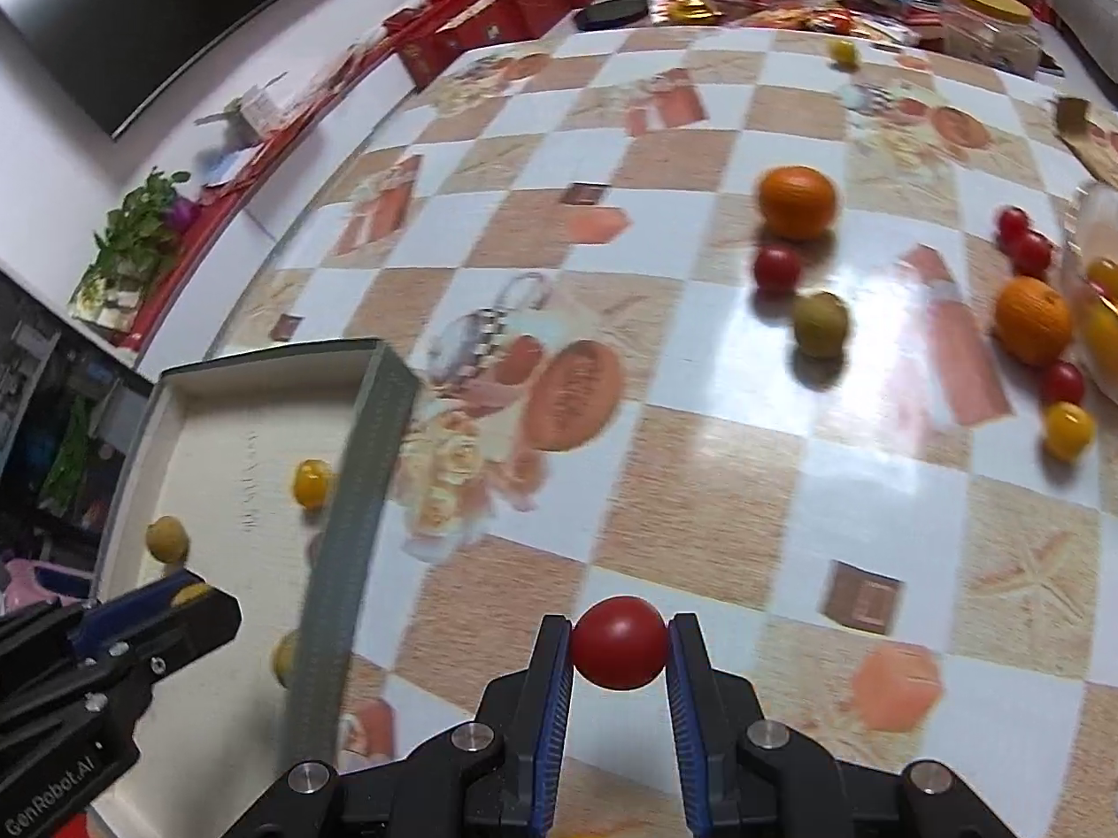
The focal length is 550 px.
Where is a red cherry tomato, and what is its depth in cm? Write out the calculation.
Location: (622, 643)
Edge pixels: (619, 596), (619, 691)
Size in the image = 691 - 596 = 95 px
True size ~ 2.1 cm
Depth = focal length * true size / size in the image = 550 * 2.1 / 95 = 12.2 cm
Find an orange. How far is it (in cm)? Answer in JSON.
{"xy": [1033, 318], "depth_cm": 15.5}
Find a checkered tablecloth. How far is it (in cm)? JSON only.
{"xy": [716, 468], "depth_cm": 19.3}
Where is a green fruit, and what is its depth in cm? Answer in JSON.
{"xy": [820, 322], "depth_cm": 18.2}
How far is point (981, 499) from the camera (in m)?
0.163
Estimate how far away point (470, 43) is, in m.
1.386
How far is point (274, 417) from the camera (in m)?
0.255
